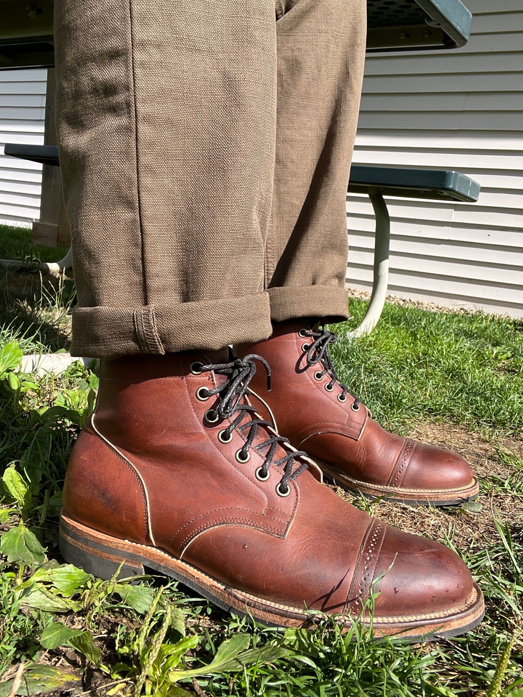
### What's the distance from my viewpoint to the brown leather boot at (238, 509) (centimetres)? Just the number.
62.9

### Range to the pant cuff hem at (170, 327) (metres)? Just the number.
0.600

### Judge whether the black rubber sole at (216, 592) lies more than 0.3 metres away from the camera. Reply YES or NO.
YES.

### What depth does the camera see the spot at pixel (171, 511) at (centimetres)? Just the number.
63.7

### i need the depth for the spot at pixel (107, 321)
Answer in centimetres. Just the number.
60.4

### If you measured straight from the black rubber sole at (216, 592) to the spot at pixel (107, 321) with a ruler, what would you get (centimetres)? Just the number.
23.3

